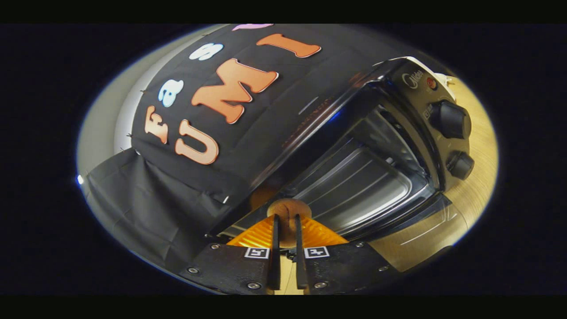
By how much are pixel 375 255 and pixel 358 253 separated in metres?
0.012

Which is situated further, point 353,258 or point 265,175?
point 265,175

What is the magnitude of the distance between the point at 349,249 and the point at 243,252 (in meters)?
0.063

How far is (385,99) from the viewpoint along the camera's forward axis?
63 mm

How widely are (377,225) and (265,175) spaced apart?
0.521 feet

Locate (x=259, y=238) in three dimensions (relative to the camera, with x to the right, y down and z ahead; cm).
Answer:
(-2.1, 6.2, 9.3)

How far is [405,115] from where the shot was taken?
62 millimetres

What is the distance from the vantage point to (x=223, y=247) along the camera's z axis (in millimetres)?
71

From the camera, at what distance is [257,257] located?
2.54 inches

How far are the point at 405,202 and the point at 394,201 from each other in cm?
1.6

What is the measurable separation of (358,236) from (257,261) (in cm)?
16.1

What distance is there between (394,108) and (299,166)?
0.081 metres

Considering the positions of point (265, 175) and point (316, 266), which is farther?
point (265, 175)

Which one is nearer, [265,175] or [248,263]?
[248,263]

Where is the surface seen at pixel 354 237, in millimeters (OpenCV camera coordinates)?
(93, 116, 164)

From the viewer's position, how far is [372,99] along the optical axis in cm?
6.8

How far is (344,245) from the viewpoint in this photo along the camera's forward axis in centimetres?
7.2

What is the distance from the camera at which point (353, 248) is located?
0.222 feet

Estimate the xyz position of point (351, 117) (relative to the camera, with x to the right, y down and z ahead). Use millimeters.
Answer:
(40, -35, 81)

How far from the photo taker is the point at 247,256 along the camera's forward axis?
2.56 inches

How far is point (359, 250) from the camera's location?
64 millimetres
